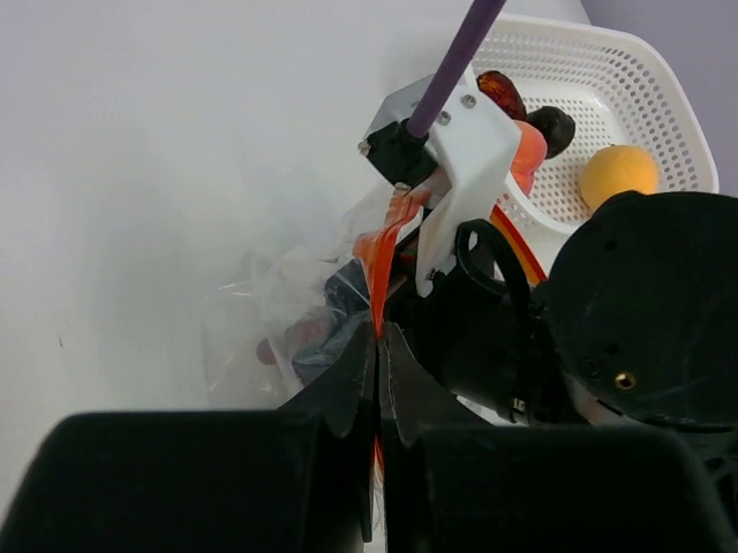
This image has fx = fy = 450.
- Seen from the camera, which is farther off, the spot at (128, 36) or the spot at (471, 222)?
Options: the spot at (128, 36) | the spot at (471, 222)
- the spot at (128, 36)
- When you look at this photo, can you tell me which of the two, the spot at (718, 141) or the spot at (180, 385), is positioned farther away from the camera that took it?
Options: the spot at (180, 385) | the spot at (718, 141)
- the spot at (718, 141)
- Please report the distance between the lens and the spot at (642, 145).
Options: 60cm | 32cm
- 60cm
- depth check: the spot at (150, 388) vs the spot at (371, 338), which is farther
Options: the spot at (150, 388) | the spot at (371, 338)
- the spot at (150, 388)
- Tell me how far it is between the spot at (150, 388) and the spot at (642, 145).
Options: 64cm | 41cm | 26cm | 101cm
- 64cm
